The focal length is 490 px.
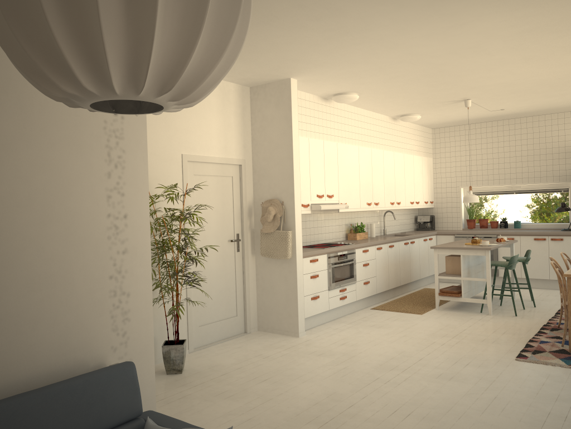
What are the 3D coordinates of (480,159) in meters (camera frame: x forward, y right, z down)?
(9.09, 3.58, -0.94)

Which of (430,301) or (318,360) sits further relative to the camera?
(430,301)

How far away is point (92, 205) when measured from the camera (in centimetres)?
233

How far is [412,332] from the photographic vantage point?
18.4 feet

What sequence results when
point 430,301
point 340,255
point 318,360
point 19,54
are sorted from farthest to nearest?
1. point 430,301
2. point 340,255
3. point 318,360
4. point 19,54

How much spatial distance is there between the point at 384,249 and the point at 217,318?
9.89ft

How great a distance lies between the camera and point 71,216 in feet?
7.37

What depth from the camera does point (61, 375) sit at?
86.3 inches

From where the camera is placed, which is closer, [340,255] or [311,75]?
[311,75]

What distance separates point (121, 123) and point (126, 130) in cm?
4

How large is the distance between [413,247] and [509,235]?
164 cm

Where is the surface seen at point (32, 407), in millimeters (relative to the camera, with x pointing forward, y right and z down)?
(1869, -958, 742)

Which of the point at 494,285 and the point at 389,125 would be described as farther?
the point at 389,125

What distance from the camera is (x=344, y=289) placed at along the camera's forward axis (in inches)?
253

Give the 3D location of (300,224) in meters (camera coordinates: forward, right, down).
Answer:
(5.61, 0.17, 0.15)

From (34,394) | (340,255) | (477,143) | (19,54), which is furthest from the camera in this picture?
(477,143)

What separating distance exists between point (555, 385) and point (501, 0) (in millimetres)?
2948

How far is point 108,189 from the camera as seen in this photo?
240cm

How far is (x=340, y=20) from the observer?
3.87m

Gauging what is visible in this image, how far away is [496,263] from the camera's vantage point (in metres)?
6.43

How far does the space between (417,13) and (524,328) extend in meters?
3.79

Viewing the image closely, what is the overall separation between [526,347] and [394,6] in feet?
11.3

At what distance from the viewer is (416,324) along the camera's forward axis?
5.97m
